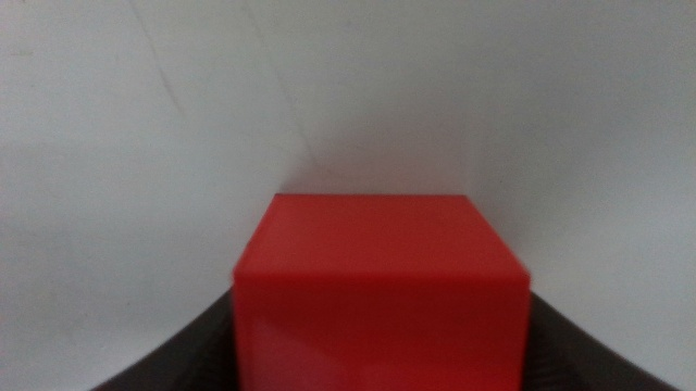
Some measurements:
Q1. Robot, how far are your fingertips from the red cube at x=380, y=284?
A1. Close to 1.4 inches.

